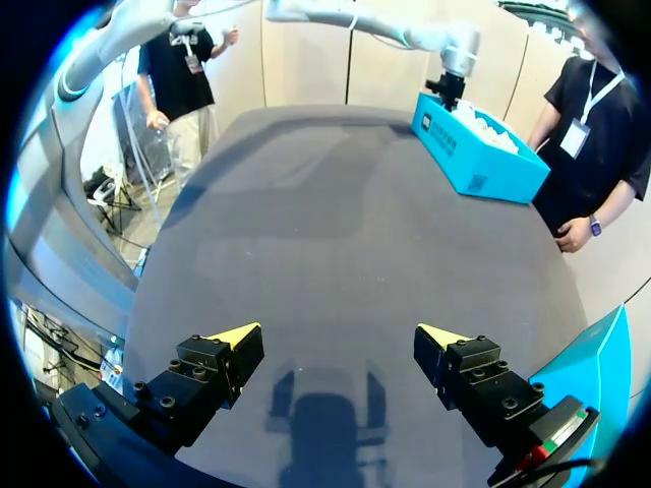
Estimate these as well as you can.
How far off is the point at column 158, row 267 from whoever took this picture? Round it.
27 cm

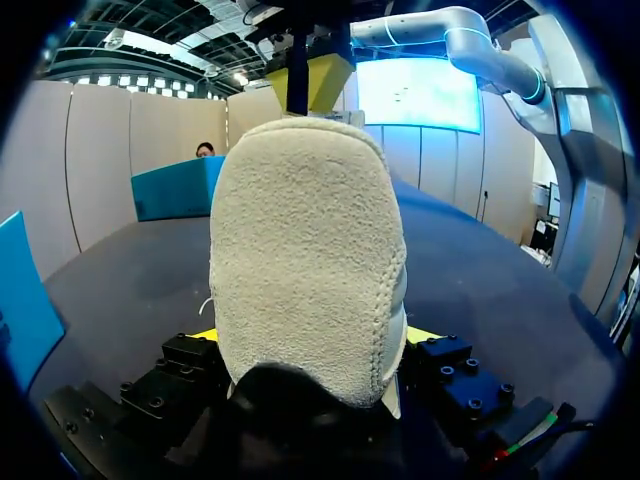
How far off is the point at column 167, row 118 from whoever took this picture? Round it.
159 cm

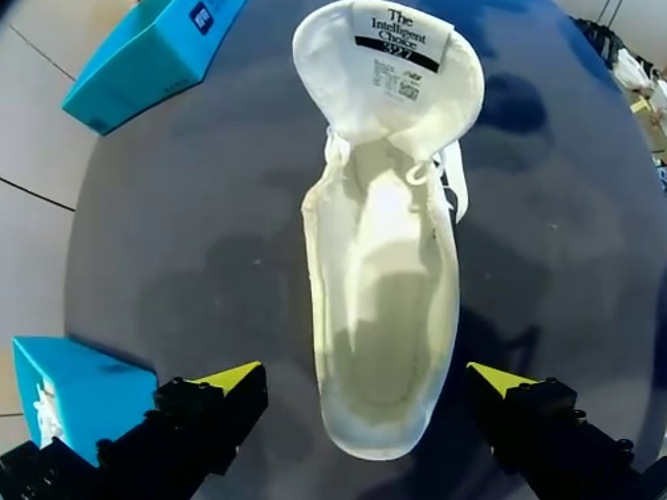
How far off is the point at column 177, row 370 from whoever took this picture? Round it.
25 cm

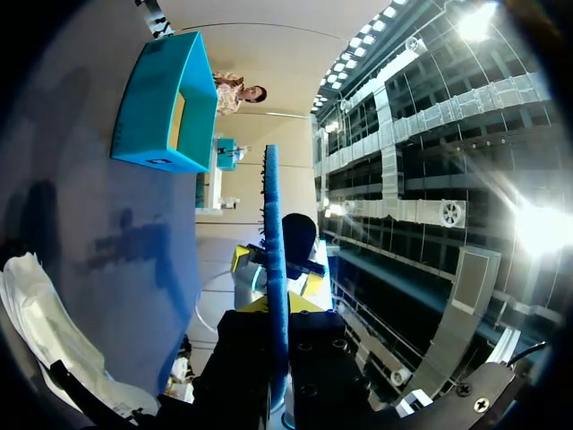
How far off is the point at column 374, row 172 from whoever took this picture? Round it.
459 cm

